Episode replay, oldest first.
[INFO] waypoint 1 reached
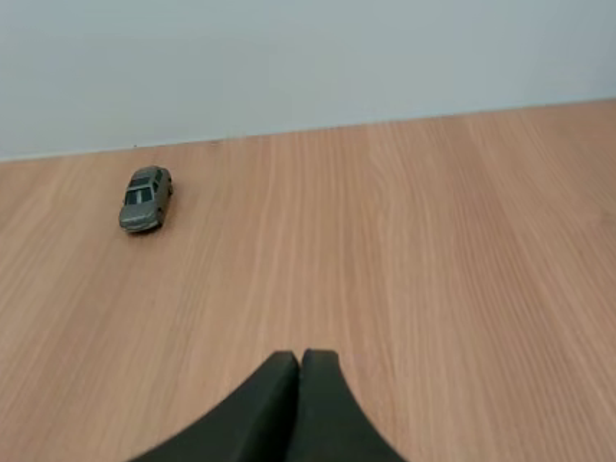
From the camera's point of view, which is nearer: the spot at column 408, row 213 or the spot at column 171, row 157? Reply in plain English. The spot at column 408, row 213, by the look of it.
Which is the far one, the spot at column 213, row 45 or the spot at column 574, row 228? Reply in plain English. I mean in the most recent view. The spot at column 213, row 45 is further away.
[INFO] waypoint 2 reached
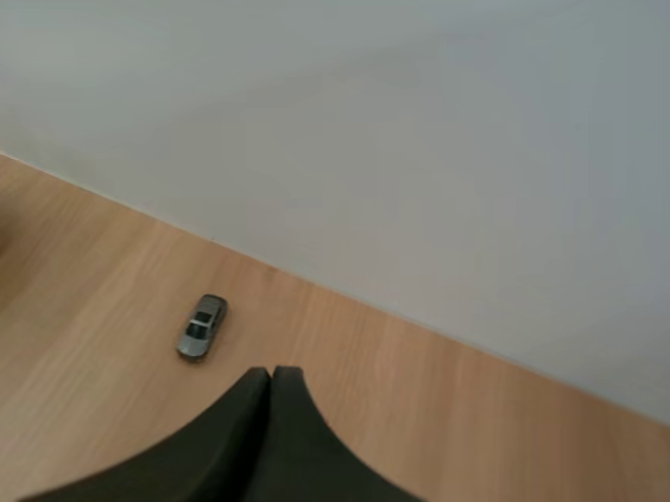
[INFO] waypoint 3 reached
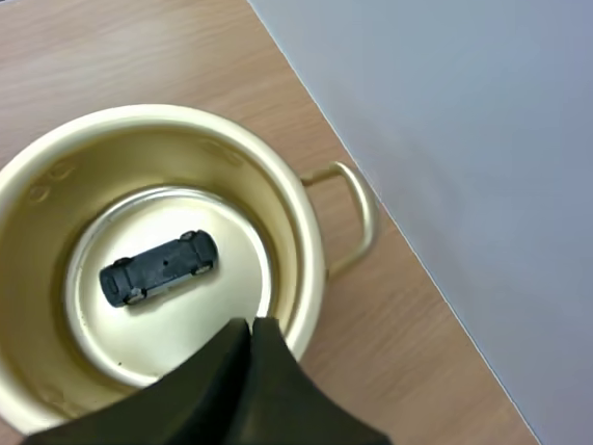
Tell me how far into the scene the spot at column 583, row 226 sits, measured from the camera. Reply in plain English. Depth: 148 millimeters.
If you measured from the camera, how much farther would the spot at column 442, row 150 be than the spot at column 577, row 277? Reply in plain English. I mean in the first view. The spot at column 442, row 150 sits 132 millimeters further back.
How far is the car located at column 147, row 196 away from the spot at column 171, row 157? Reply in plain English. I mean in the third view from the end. Estimated: 93 millimeters.
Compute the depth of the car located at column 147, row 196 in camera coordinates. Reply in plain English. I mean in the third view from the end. 397 millimeters from the camera.
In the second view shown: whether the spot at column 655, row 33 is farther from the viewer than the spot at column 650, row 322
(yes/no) No.
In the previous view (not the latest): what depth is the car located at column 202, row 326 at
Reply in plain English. Its depth is about 404 millimeters.
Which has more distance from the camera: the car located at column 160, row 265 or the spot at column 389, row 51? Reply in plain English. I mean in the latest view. That would be the car located at column 160, row 265.
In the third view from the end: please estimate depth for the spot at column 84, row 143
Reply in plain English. It's roughly 504 millimeters from the lens.
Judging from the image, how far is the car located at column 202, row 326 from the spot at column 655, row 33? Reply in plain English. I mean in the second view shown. Estimated: 376 millimeters.
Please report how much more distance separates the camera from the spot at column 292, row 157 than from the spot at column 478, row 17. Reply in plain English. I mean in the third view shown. My estimate is 142 millimeters.
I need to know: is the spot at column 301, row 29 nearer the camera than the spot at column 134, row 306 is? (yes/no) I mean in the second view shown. Yes.
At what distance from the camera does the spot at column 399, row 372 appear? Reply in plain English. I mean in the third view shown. The depth is 253 millimeters.
